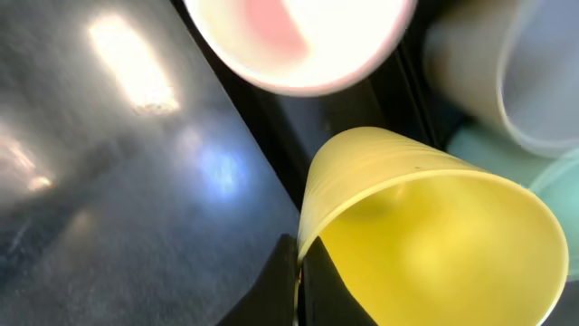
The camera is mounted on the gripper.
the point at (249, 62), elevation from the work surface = 3.5 inches
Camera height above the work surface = 7.8 inches
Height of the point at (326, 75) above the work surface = 3.5 inches
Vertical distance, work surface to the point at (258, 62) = 3.4 inches
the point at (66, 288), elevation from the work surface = 0.0 inches
